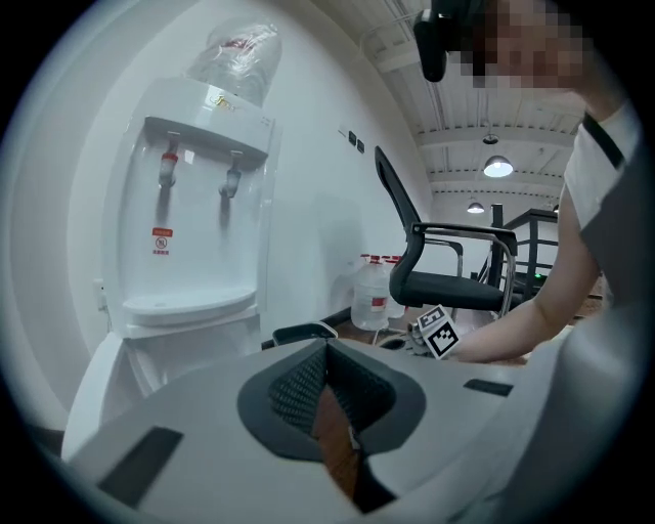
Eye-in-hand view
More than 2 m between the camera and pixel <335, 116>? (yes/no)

no

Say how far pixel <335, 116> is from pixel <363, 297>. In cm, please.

~126.9 cm

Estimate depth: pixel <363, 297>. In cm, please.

~102.7 cm

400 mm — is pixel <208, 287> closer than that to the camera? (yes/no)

yes

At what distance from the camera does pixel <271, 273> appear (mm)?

~653 mm

